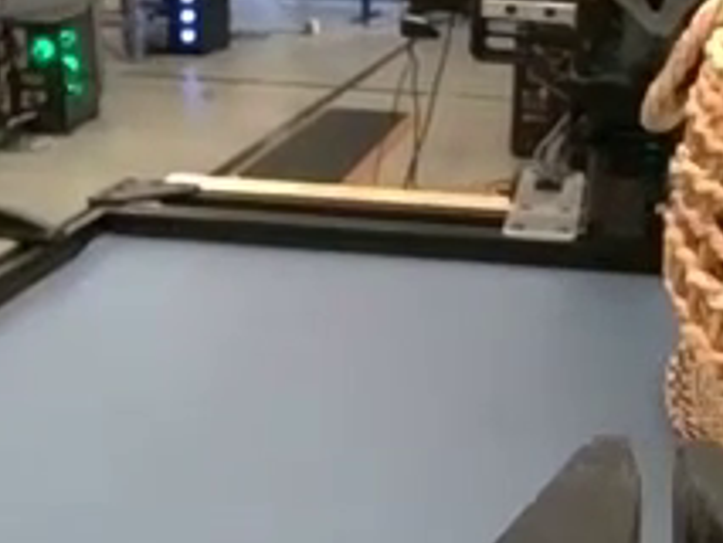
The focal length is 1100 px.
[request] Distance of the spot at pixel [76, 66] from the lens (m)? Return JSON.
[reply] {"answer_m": 5.10}
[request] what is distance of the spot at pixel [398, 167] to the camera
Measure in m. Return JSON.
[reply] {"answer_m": 4.26}
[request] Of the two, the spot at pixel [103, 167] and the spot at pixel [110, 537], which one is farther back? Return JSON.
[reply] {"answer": "spot at pixel [103, 167]"}
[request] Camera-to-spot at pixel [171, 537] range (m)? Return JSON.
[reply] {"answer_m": 0.44}
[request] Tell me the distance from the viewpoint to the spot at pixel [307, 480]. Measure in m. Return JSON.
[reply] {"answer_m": 0.48}
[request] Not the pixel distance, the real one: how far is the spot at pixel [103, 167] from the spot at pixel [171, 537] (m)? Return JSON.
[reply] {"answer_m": 4.16}
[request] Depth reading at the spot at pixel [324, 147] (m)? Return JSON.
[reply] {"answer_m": 4.59}
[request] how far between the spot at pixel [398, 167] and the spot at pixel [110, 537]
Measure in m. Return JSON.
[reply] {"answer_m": 3.85}
